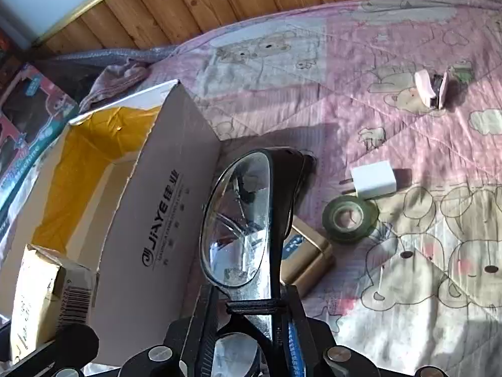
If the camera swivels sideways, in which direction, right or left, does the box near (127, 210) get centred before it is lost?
left
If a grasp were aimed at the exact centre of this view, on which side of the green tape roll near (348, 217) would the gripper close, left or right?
left
